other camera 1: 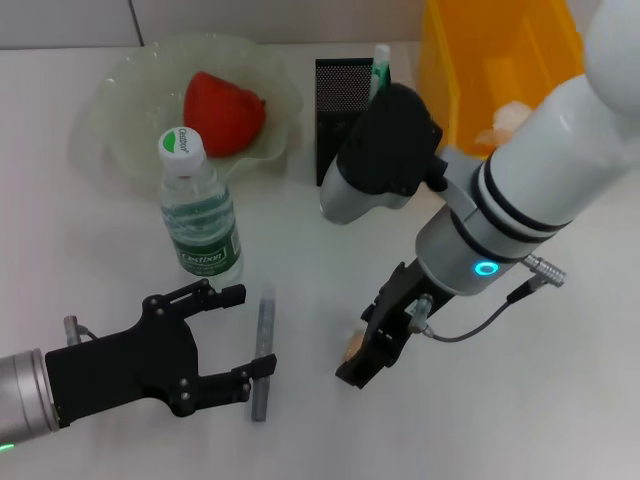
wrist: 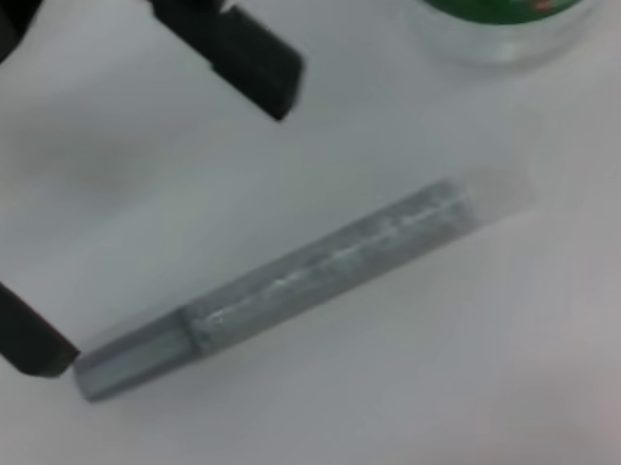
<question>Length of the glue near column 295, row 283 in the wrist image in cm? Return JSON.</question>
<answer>{"result_cm": 12.8}</answer>
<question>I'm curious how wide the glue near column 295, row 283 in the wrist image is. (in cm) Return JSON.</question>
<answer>{"result_cm": 1.5}</answer>
